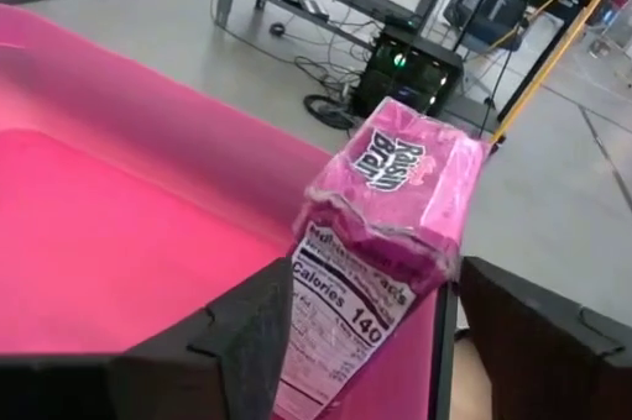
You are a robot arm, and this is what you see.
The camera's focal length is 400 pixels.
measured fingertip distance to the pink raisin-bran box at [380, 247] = 0.010 m
